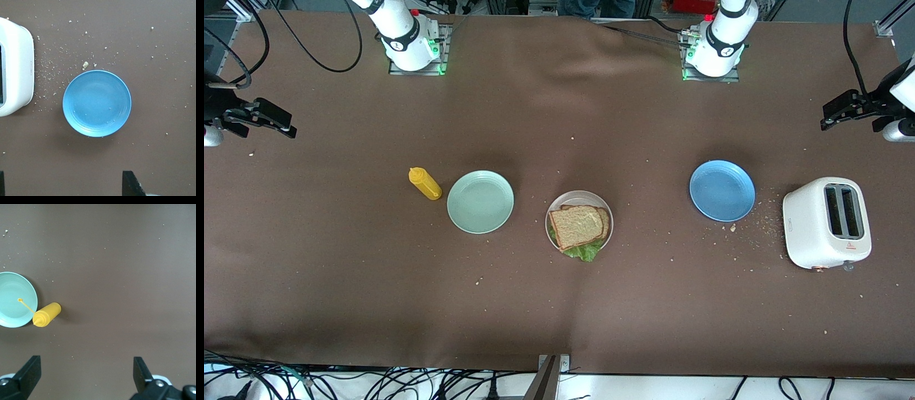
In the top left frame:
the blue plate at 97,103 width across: 19.7 cm
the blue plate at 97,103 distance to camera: 59.3 cm
